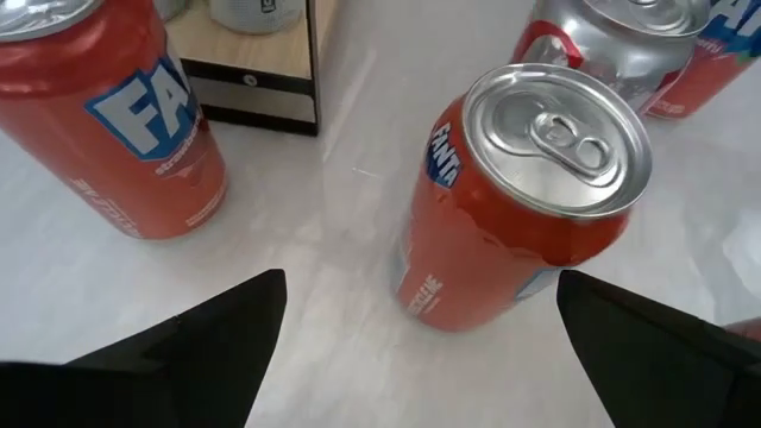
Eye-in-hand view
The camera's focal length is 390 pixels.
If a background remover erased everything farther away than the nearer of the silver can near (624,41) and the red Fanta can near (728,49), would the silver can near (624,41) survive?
Yes
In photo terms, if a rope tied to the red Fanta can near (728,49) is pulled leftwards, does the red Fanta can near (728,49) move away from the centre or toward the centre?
Toward the centre
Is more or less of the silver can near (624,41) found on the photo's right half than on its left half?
More
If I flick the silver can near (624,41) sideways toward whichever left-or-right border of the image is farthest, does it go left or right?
Left
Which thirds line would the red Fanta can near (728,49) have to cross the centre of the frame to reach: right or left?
Left
